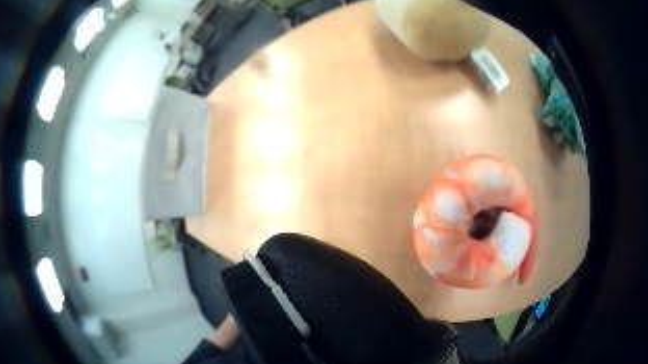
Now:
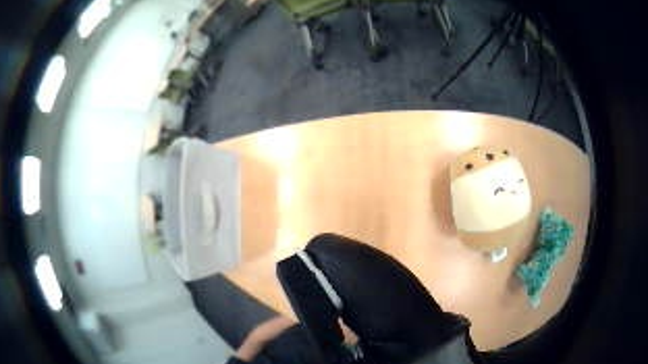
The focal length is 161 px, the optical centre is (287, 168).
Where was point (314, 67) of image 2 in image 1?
hidden
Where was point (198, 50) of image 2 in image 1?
[192, 59]
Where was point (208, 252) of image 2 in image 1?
[170, 191]
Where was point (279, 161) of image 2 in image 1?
[238, 89]
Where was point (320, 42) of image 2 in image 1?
hidden
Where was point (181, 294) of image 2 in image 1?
[187, 300]
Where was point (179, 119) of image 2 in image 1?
hidden
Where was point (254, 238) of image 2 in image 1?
[217, 175]
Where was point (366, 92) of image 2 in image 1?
hidden
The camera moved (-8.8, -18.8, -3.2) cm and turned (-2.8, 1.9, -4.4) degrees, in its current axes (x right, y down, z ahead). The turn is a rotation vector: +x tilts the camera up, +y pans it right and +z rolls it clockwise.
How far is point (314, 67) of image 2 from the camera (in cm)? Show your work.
Same point in image 1: hidden, so can't triangulate
Depth by eye: about 115.5 cm
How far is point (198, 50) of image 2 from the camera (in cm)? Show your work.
Same point in image 1: (192, 59)
Lens distortion: too large to triangulate
Depth by eye: about 252.7 cm
